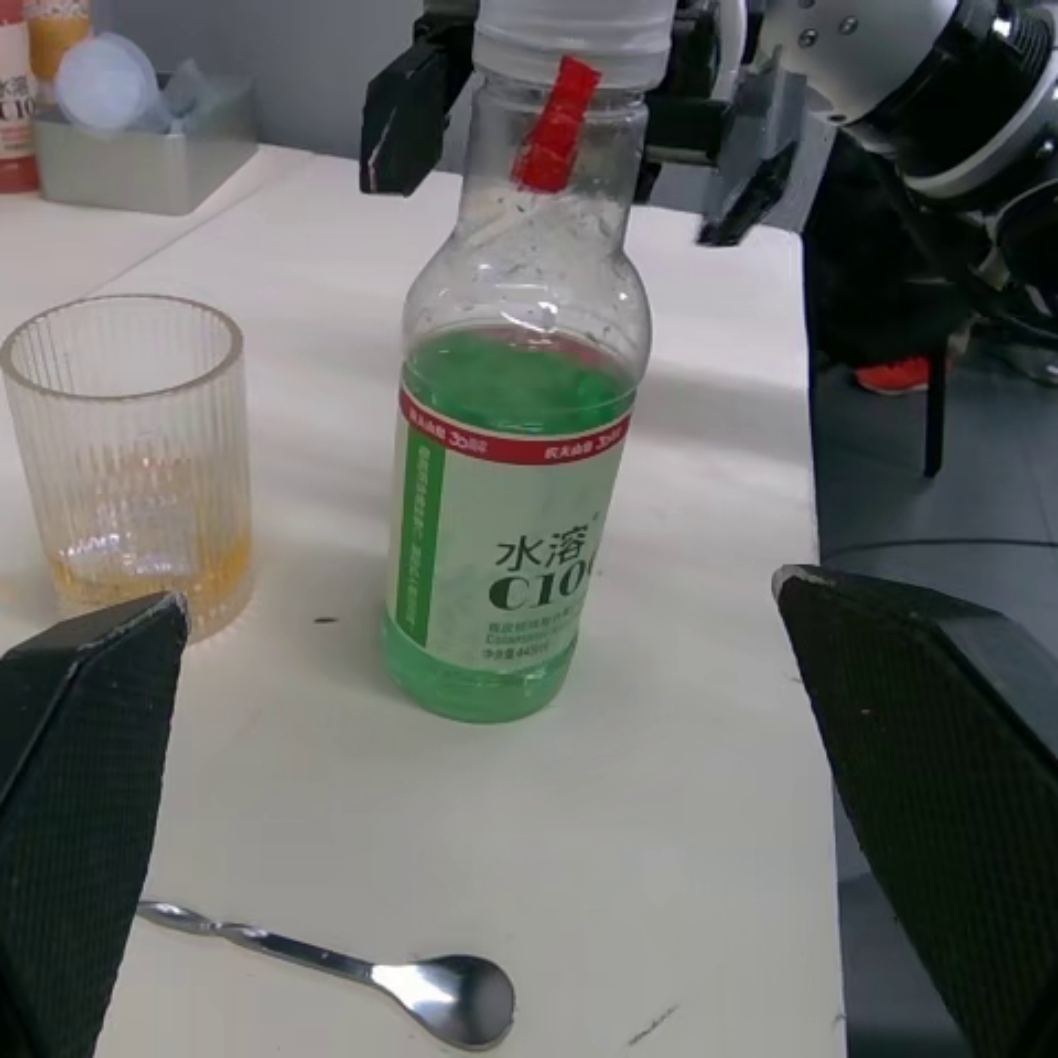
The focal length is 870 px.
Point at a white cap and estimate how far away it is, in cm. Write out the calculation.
Position in the image: (620, 38)
Opposite edges: (474, 44), (668, 44)
Span in pixels = 668 - 474 = 194 px
Physical span: about 4.0 cm
Distance from the camera = focal length * physical span / span in pixels = 870 * 4.0 / 194 = 17.9 cm
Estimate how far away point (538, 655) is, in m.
0.252
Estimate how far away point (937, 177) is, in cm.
29.4
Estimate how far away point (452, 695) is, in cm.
26.0
